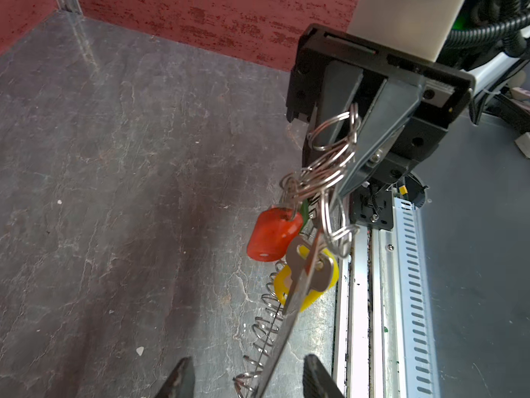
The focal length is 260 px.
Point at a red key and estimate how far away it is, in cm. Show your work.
Location: (277, 229)
Endpoints: (254, 227), (291, 241)
Size in pixels = √((291 − 254)² + (241 − 227)²) = 40 px
Physical size ≈ 1.9 cm
Depth = focal length × physical size ÷ size in pixels = 260 × 1.9 ÷ 40 = 12.3 cm
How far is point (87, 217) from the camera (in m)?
0.38
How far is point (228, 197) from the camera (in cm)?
42.1
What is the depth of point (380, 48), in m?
0.15
